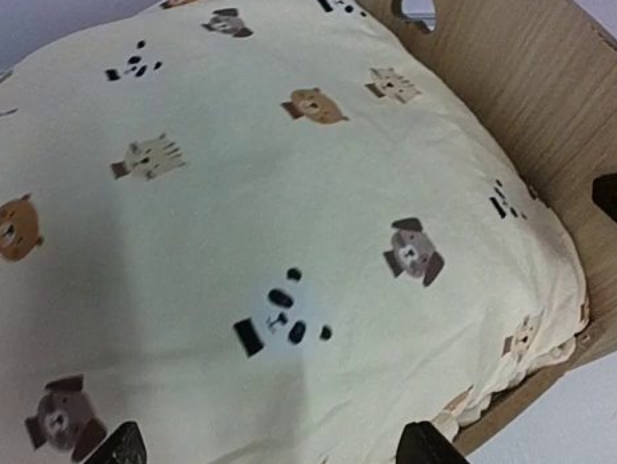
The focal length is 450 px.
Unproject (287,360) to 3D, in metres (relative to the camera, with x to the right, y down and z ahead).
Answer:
(-0.007, 0.047, 0.162)

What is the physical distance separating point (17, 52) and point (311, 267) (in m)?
0.519

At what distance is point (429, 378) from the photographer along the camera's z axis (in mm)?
185

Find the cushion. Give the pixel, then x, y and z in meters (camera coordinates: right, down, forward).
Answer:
(200, 238), at (-0.044, 0.003, 0.180)

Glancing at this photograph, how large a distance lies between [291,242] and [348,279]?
2.8cm

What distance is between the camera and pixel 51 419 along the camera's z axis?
5.47 inches

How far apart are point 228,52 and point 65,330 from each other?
172 mm

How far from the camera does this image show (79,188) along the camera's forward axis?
7.31 inches

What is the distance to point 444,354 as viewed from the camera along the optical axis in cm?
18.7

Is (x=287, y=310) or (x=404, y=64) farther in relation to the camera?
(x=404, y=64)

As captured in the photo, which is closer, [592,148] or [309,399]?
[309,399]

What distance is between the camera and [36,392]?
0.143 m

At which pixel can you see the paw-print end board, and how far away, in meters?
[507,64], 0.246 meters

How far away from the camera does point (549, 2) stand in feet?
0.667

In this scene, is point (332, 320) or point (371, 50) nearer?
point (332, 320)

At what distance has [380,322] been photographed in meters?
0.176

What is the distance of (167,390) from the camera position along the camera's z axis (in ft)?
0.485

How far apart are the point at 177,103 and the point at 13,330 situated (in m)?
0.134

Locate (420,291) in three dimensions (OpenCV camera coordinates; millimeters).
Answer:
(47, 25, 186)
